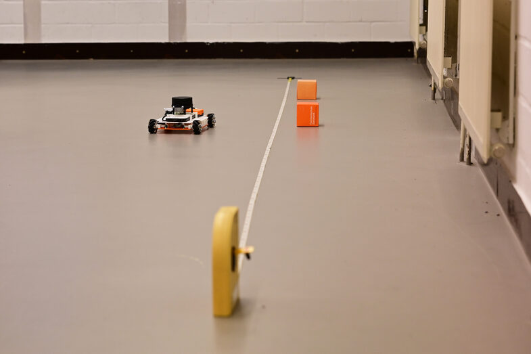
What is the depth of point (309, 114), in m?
8.132
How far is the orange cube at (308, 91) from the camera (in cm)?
1021.2
